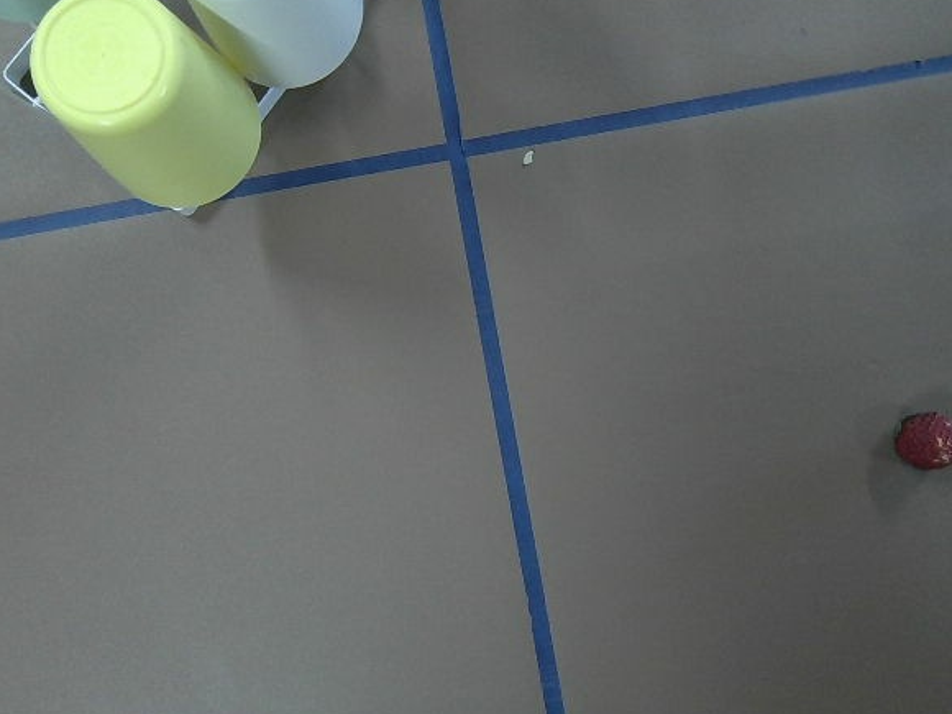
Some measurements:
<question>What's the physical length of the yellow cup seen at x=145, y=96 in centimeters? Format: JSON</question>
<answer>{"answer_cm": 10}</answer>
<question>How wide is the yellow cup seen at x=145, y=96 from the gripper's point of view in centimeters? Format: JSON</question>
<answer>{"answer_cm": 6}</answer>
